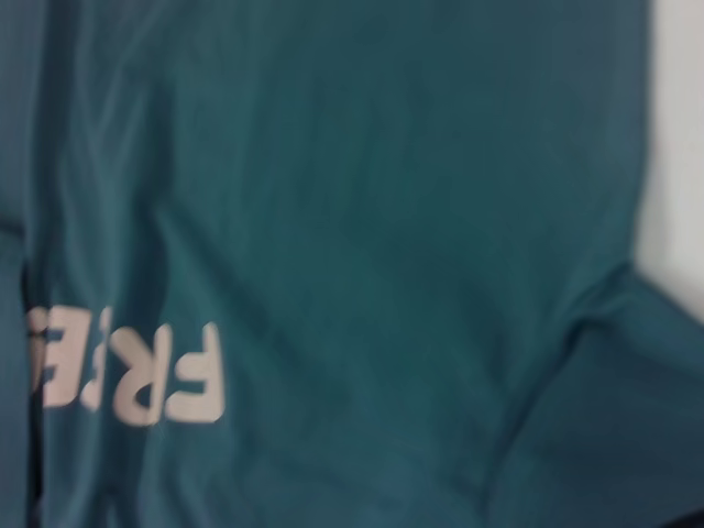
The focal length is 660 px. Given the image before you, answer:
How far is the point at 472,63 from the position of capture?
0.905ft

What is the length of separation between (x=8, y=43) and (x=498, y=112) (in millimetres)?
351

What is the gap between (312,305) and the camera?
29.8 cm

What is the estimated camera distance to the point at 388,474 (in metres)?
0.267

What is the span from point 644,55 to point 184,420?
0.834 feet

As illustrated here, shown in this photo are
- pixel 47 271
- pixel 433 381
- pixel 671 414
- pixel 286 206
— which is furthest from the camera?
pixel 47 271

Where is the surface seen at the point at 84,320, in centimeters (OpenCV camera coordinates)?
(-15.1, 3.0, 36.9)

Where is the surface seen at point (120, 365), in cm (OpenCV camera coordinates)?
(-12.1, 5.1, 34.2)

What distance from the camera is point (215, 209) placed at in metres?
0.333

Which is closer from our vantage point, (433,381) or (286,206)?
(433,381)

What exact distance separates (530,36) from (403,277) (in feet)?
0.354

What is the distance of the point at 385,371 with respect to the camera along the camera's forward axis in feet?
0.895

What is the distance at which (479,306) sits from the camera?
256mm

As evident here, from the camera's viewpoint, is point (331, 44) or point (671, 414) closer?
point (671, 414)

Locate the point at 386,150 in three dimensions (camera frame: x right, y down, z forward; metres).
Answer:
(0.012, -0.051, 0.290)

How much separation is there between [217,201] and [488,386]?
0.164 m

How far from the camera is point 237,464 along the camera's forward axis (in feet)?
0.999

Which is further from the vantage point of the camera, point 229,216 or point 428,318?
point 229,216

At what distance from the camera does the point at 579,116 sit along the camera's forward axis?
0.253 meters

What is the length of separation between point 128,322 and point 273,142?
11.9 cm

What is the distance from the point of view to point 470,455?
253 millimetres

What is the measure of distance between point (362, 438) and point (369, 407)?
1.3cm

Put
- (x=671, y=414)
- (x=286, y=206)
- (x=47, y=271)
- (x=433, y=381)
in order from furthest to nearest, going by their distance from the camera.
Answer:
(x=47, y=271), (x=286, y=206), (x=433, y=381), (x=671, y=414)
